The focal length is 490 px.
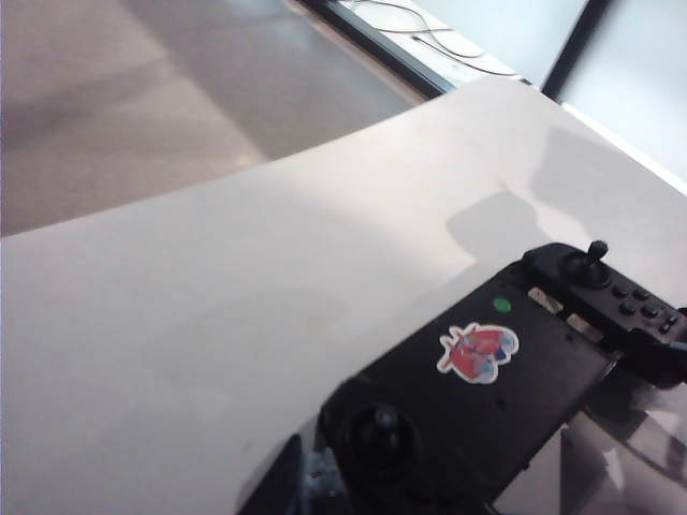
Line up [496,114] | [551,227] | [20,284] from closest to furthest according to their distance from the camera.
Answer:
[20,284], [551,227], [496,114]

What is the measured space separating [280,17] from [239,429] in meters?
2.06

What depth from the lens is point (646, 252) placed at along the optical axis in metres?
0.38

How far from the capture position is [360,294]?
0.981ft

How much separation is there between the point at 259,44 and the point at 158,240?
1729 millimetres

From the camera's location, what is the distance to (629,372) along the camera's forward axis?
11.80 inches

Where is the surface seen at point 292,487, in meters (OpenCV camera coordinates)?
(-0.011, 0.040, 0.086)

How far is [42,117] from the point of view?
1345 millimetres

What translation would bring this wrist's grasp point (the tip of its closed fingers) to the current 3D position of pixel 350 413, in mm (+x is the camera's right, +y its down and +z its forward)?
(8, 31, 121)

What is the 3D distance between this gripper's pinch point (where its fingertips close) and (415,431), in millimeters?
129

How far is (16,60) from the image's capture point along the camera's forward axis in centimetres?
148.2

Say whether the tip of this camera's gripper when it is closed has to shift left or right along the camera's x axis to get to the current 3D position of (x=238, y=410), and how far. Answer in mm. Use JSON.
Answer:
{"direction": "left", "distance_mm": 46}

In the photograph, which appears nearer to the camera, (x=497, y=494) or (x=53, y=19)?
(x=497, y=494)

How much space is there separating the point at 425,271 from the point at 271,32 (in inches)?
72.28

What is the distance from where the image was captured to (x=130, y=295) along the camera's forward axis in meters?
0.27

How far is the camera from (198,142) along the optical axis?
140.4 centimetres

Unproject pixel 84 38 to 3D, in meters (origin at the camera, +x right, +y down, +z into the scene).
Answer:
(-0.891, -0.734, 1.624)

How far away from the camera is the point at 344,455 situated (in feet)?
0.67

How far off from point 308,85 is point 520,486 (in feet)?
5.42

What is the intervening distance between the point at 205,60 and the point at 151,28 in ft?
0.86

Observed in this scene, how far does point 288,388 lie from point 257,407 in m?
0.02

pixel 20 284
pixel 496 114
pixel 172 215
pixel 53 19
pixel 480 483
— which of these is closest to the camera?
pixel 480 483

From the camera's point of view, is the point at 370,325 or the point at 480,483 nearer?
the point at 480,483

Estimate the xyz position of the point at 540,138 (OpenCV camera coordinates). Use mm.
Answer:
(174, -111, 454)

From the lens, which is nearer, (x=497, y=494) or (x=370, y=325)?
(x=497, y=494)

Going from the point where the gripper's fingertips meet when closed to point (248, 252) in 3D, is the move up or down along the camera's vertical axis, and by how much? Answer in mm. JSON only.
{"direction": "up", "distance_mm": 42}

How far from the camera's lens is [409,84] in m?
1.83
